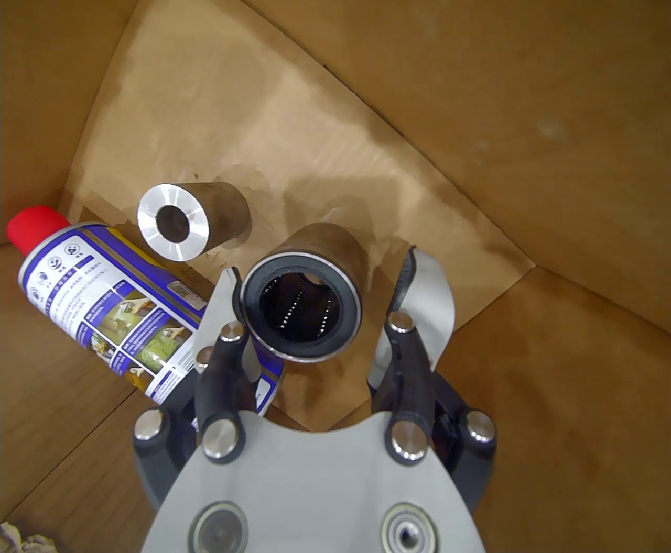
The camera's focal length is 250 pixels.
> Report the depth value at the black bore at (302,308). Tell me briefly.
Its depth is about 12 centimetres.
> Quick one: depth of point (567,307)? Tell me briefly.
Its depth is about 11 centimetres.
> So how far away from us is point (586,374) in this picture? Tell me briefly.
9 centimetres from the camera.
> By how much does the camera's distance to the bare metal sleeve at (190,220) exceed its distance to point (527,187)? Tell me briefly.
The bare metal sleeve at (190,220) sits 4 centimetres further back.
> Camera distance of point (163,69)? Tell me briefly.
I'd estimate 14 centimetres.
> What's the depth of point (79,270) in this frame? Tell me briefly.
I'd say 13 centimetres.
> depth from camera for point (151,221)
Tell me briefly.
Approximately 12 centimetres.
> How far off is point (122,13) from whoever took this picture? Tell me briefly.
The depth is 13 centimetres.
